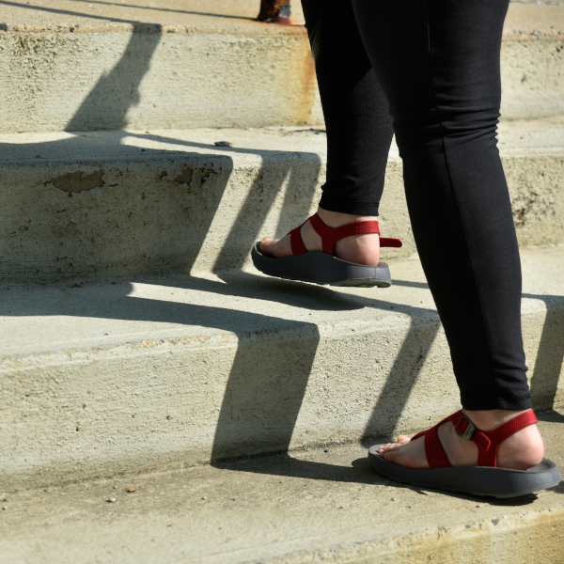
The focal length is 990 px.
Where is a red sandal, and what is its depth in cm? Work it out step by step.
Location: (472, 475)
Edge pixels: (368, 458), (555, 465)
Size in the image = √((555 - 368)² + (465 - 458)²) = 187 px
True size ≈ 26.0 cm
Distance from the camera = focal length · true size / size in the image = 990 · 26.0 / 187 = 137.6 cm
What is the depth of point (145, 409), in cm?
145.8
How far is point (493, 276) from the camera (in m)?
1.26
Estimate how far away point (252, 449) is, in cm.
154.8
